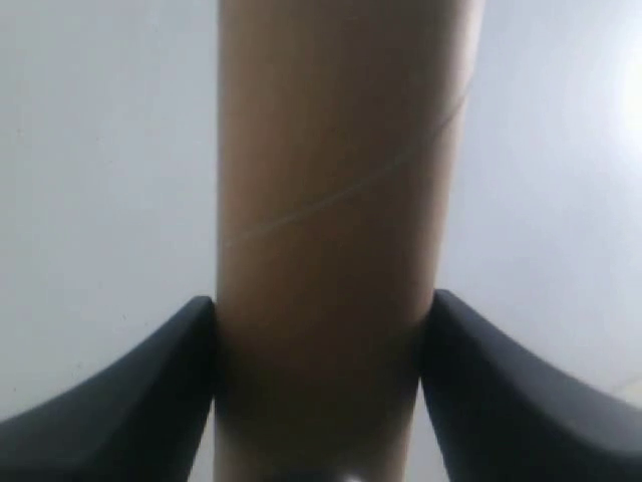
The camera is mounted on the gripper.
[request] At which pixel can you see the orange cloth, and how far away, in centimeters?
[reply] no orange cloth in this image
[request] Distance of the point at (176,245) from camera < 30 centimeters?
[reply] no
